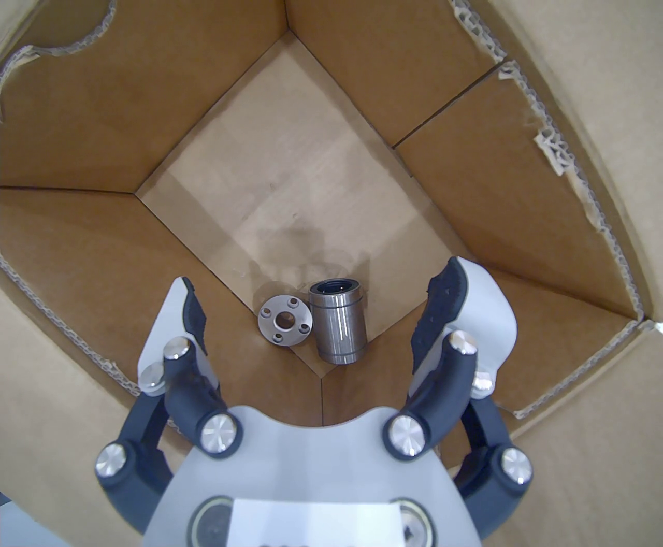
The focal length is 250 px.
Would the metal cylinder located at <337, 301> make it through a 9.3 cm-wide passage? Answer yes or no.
yes
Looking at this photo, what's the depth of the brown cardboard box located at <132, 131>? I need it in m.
0.18 m
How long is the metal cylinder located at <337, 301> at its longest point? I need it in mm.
82 mm
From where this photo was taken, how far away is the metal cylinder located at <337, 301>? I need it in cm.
22 cm
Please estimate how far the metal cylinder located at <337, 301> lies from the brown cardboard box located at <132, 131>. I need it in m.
0.21 m
